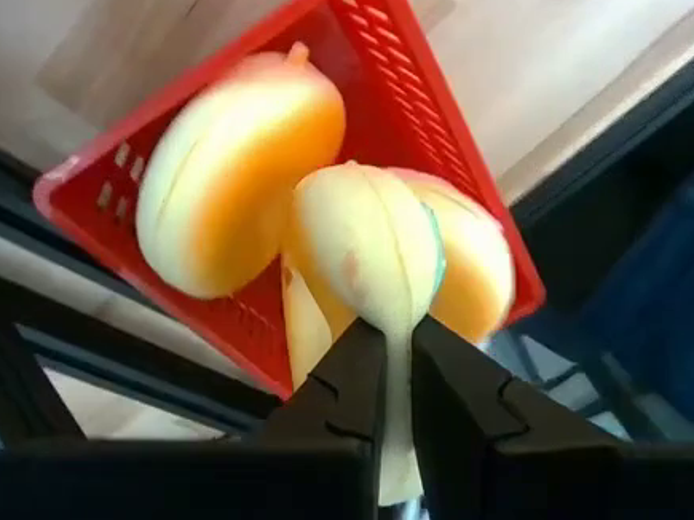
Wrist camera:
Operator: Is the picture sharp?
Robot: No, it's rather blurry
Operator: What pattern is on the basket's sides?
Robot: Rows of small slots
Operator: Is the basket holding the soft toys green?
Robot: No, the basket is red.
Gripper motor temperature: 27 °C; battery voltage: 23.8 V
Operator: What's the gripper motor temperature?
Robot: 27 °C
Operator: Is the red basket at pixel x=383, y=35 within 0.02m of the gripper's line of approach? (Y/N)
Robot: N
